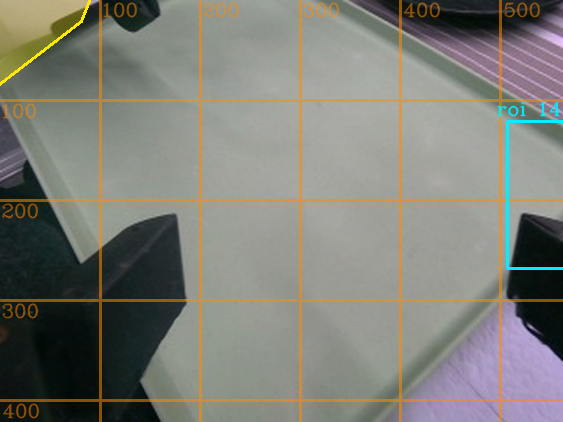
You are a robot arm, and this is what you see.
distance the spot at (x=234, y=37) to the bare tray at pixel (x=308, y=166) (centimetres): 15.4
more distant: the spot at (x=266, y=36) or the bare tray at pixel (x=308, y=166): spot at (x=266, y=36)
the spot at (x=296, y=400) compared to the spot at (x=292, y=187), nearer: spot at (x=296, y=400)
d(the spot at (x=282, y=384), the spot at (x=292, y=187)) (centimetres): 11.0
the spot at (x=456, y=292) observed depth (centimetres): 18.5
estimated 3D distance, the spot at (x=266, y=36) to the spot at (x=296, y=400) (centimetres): 27.5
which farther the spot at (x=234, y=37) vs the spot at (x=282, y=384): spot at (x=234, y=37)
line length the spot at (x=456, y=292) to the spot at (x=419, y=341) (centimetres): 3.2
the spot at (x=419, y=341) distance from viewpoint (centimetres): 17.5
